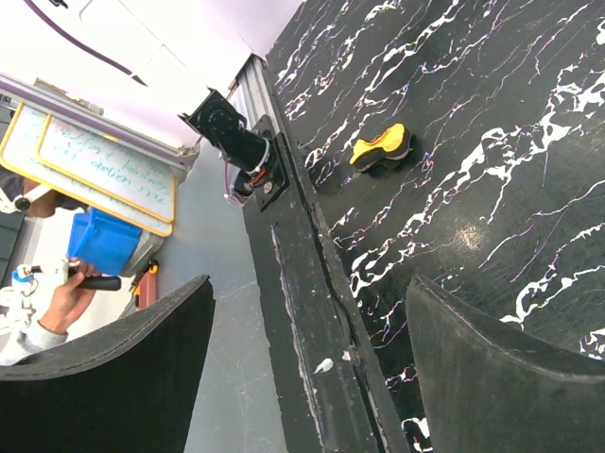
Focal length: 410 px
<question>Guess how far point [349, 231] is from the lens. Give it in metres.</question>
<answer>0.478 m</answer>
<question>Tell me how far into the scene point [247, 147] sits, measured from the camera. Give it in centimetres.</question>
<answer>64.2 cm</answer>
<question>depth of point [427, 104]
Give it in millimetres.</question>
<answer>442 mm</answer>
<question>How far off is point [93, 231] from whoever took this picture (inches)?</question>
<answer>34.7 in</answer>
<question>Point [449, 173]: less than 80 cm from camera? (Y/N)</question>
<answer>Y</answer>
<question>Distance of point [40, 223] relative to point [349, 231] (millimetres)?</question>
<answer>2760 mm</answer>
